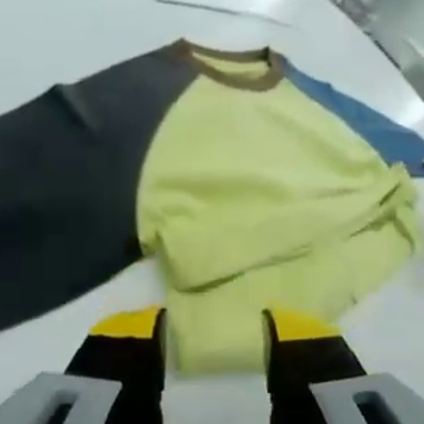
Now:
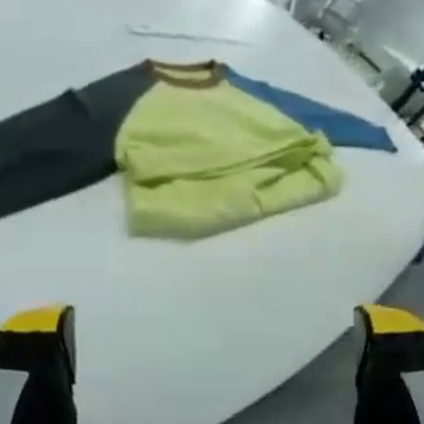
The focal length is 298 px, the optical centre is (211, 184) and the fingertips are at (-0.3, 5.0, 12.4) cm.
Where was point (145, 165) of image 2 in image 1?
[187, 244]
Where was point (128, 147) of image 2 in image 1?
[158, 207]
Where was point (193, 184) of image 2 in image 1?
[263, 273]
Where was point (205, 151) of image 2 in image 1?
[278, 210]
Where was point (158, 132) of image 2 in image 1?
[205, 170]
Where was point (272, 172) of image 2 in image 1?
[360, 236]
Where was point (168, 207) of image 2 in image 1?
[224, 326]
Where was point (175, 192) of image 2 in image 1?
[236, 294]
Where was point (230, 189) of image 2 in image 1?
[316, 278]
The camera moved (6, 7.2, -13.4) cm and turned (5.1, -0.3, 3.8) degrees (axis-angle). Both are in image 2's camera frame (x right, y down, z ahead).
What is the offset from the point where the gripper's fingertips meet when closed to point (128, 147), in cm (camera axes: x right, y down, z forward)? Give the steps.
In image 1: (158, 207)
Lens distortion: small
Corrected for the turn = (158, 207) rotated by (-5.1, 0.3, -3.8) degrees = (162, 237)
Disparity in y = 237 - 147 = 90 px
Pixels from centre = 237 - 184 = 53 px
Depth = (focal length × move down - pixels from centre × move ahead) / disparity = (298 × 7.2 - 53 × (-13.4)) / 90 = (2145.6 - (-710.2)) / 90 = 2855.8 / 90 = 31.7 cm
Right of the camera ≈ -9.3 cm
Down from the camera ≈ -4.1 cm
Offset = (right, down, depth) - fingertips = (-9.3, -4.1, 31.7) - (-0.3, 5.0, 12.4) = (-9.0, -9.1, 19.3) cm
Between the fingers? no
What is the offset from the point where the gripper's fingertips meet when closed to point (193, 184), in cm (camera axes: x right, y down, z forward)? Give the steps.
In image 1: (263, 273)
Lens distortion: small
Corrected for the turn = (263, 273) rotated by (-5.1, 0.3, -3.8) degrees = (273, 299)
Disparity in y = 299 - 184 = 115 px
Pixels from centre = 299 - 184 = 115 px
Depth = (focal length × move down - pixels from centre × move ahead) / disparity = (298 × 7.2 - 115 × (-13.4)) / 115 = (2145.6 - (-1541)) / 115 = 3686.6 / 115 = 32.1 cm
Right of the camera = (x - centre x) × depth / focal length = (193 - 211) × 32.1 / 298 = -1.9 cm
Down from the camera = (y - centre y) × depth / focal length = (184 - 184) × 32.1 / 298 = 0.0 cm
Offset = (right, down, depth) - fingertips = (-1.9, 0.0, 32.1) - (-0.3, 5.0, 12.4) = (-1.6, -5.0, 19.7) cm
Between the fingers? no
